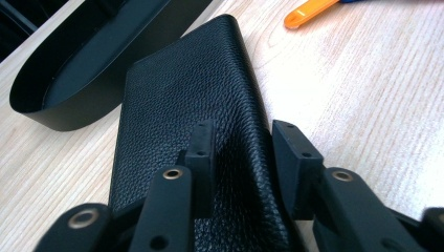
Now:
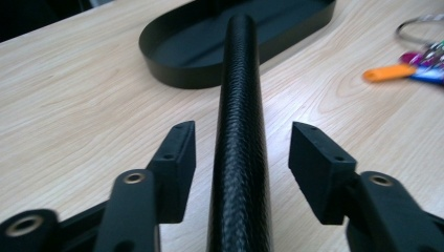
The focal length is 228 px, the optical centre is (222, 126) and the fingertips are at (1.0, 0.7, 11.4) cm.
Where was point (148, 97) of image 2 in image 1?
[39, 155]
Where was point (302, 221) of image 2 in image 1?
out of view
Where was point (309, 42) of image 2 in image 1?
[215, 5]
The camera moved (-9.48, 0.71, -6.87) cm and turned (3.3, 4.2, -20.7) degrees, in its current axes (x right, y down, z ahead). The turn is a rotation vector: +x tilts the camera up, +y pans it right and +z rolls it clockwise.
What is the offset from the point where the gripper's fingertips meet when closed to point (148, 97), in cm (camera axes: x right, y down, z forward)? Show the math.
Same point in image 1: (39, 155)
Lens distortion: small
With the camera's turn undone = (39, 155) rotated by (-3.3, -4.2, 20.7) degrees = (9, 96)
Parallax in x = 9 − 148 = -139 px
Pixels from centre = 9 − 222 = -213 px
Depth = (focal length × move right − pixels from centre × move ahead) ÷ parallax = (228 × (-9.48) − (-213) × (-6.87)) ÷ (-139) = (-2161.44 − 1463.31) ÷ (-139) = -3624.75 ÷ (-139) = 26.1 cm
Right of the camera = (x − centre x) × depth ÷ focal length = (148 − 222) × 26.1 ÷ 228 = -8.5 cm
Down from the camera = (y − centre y) × depth ÷ focal length = (97 − 126) × 26.1 ÷ 228 = -3.3 cm
From the fingertips = (right, down, depth) − fingertips = (-8.5, -3.3, 26.1) − (1.0, 0.7, 11.4) = (-9.5, -4.0, 14.7) cm
Between the fingers? no
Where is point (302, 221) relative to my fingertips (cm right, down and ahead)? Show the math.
Same point in image 1: out of view, so can't triangulate
Estimated depth ≈ 16.0 cm
Right of the camera = (x − centre x) × depth ÷ focal length = (302 − 222) × 16.0 ÷ 228 = 5.6 cm
Down from the camera = (y − centre y) × depth ÷ focal length = (221 − 126) × 16.0 ÷ 228 = 6.7 cm
From the fingertips = (right, down, depth) − fingertips = (5.6, 6.7, 16.0) − (1.0, 0.7, 11.4) = (4.6, 6.0, 4.6) cm
Between the fingers? no
